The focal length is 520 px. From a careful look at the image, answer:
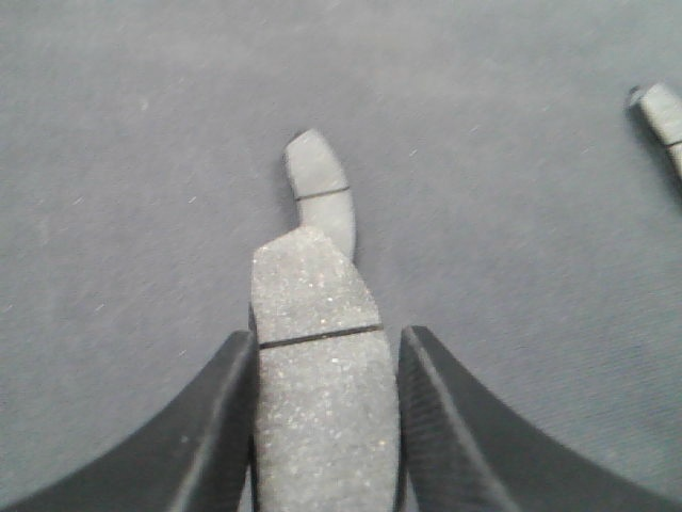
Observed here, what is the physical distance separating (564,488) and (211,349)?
254 millimetres

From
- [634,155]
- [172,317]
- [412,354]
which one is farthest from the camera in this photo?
[634,155]

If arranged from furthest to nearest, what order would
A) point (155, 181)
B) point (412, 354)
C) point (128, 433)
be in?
point (155, 181), point (128, 433), point (412, 354)

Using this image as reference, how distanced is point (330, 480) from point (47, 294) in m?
0.260

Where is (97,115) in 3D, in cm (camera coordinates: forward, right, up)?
(35.4, -15.5, 7.7)

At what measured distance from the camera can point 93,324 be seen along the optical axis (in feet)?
0.970

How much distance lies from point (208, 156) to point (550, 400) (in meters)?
0.255

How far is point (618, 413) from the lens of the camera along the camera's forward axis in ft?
0.974

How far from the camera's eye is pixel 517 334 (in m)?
0.311

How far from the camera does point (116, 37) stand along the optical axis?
1.262 feet

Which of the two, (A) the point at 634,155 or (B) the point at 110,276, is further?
(A) the point at 634,155

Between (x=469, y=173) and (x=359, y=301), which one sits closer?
(x=359, y=301)

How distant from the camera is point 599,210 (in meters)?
0.350

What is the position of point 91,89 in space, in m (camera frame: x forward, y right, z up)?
(0.363, -0.163, 0.097)

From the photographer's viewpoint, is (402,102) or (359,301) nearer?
(359,301)

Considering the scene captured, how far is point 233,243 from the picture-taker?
322 millimetres

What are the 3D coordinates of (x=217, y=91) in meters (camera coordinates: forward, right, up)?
(0.370, -0.078, 0.098)

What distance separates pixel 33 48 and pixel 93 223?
0.151 meters

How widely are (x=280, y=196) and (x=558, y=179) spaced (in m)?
0.188

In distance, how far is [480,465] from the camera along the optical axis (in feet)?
0.217

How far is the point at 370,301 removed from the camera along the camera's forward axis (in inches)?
5.12

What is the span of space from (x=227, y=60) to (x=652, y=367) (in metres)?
0.341

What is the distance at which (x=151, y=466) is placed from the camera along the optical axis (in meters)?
0.067
